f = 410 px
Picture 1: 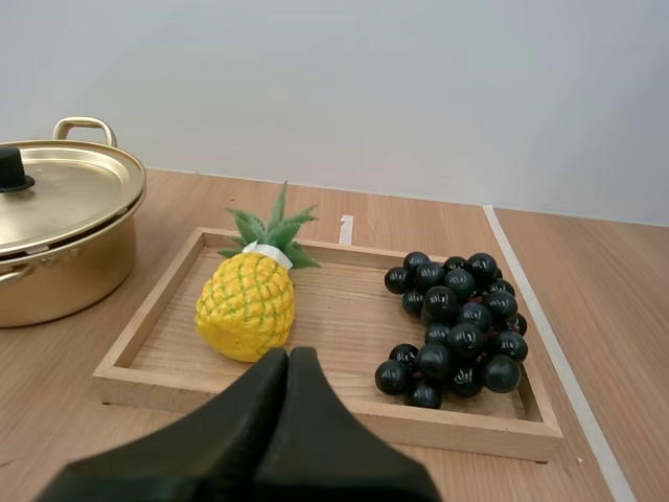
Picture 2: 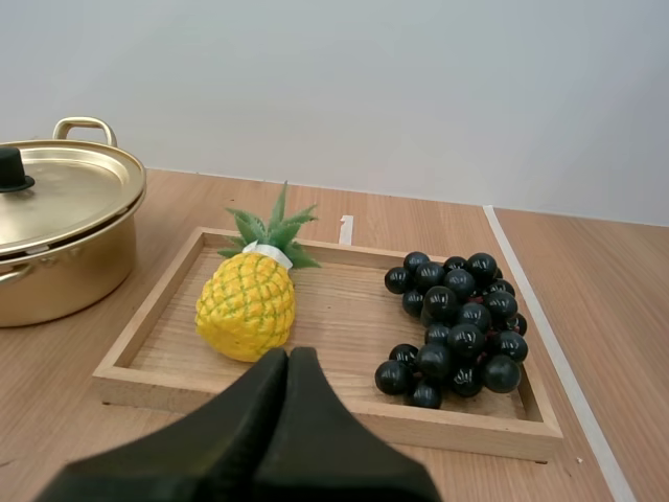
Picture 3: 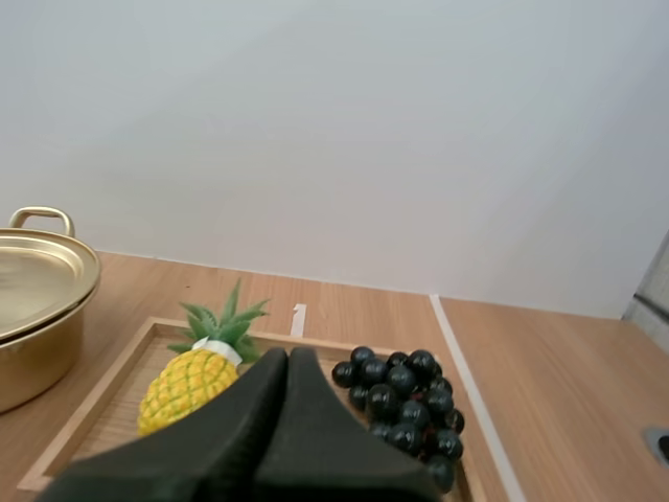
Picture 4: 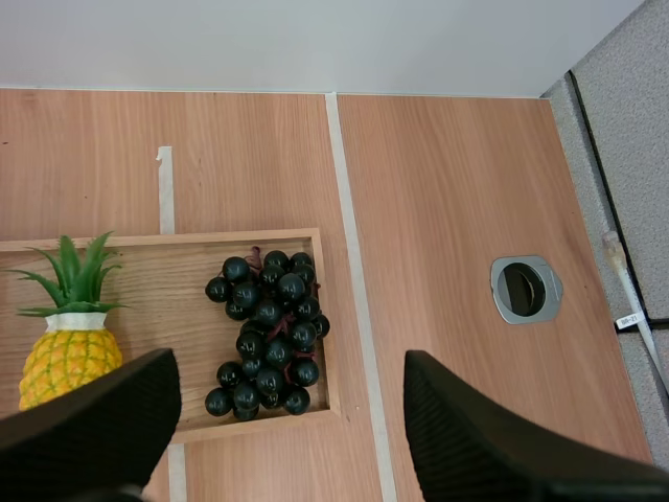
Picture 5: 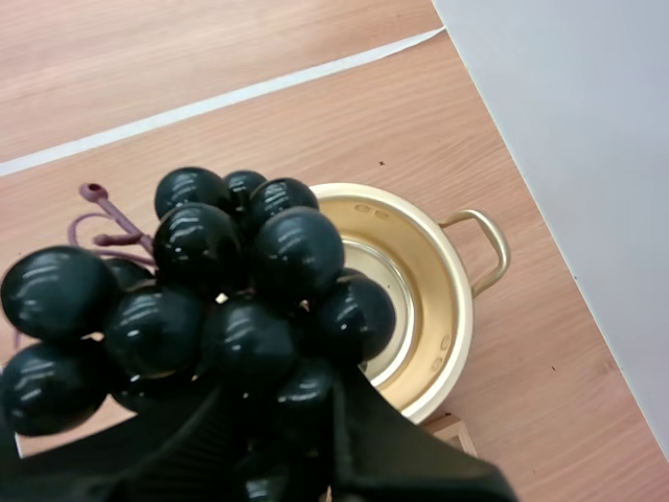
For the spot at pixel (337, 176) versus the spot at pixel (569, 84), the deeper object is the spot at pixel (337, 176).
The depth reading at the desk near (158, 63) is 0.37 meters.
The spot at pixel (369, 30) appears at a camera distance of 0.39 meters.
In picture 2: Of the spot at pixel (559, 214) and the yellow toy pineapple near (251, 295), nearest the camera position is the yellow toy pineapple near (251, 295).
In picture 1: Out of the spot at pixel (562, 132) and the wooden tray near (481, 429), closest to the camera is the wooden tray near (481, 429).
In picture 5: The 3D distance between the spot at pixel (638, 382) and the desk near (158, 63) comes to 0.50 meters.
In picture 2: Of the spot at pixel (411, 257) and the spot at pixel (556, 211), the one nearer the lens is the spot at pixel (411, 257).
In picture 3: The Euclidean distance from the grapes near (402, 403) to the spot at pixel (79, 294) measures 0.24 meters.
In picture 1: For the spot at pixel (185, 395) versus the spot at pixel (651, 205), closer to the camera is the spot at pixel (185, 395).
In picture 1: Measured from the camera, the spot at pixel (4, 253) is 0.23 meters away.
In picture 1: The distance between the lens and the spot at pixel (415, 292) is 0.29 meters.
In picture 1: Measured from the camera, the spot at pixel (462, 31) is 0.38 meters away.
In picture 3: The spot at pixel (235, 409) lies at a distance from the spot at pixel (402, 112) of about 0.40 meters.
